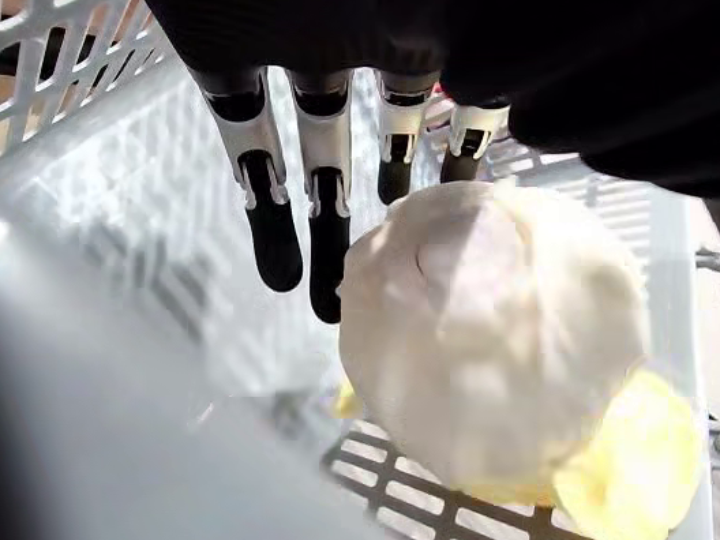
the cabbage @ (494, 341) camera range:
10.1 cm
the spot at pixel (317, 108) distance from viewpoint:
12.8 cm
distance from the cabbage @ (494, 341) to the spot at pixel (537, 434):
2.7 cm
the spot at pixel (557, 317) ↔ the spot at pixel (607, 382) distance:
2.2 cm
the spot at pixel (386, 198) distance from lens:
16.6 cm
